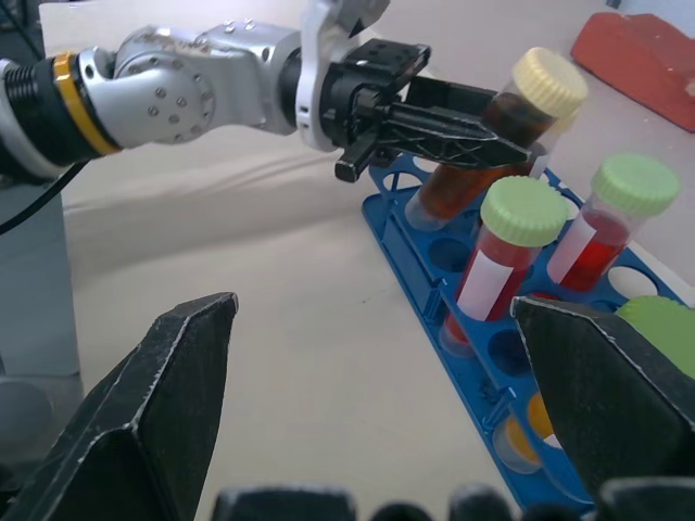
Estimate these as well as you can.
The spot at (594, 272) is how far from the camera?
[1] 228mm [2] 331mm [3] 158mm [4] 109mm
1
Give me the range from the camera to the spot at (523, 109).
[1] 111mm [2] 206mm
2
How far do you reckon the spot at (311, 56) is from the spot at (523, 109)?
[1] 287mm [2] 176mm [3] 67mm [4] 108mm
4
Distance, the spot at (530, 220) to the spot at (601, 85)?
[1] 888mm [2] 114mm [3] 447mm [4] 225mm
3
